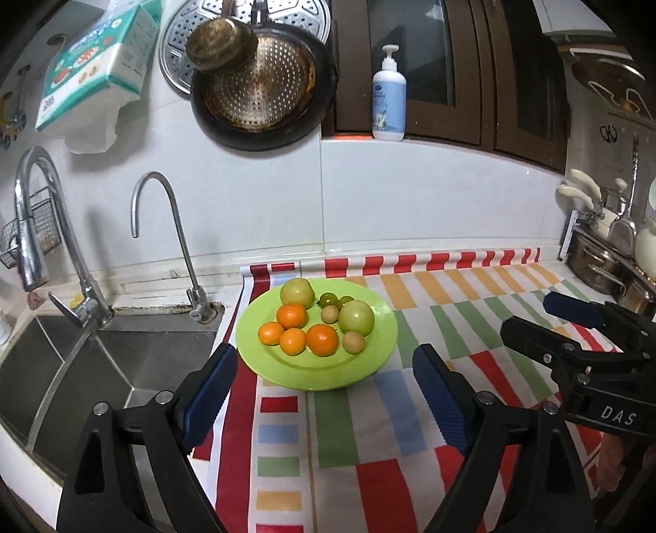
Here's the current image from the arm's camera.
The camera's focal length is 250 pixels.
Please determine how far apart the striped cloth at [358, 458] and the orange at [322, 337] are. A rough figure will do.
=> 143 mm
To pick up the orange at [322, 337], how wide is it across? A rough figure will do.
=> 37 mm
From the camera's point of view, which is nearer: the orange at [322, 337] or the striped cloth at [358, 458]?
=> the striped cloth
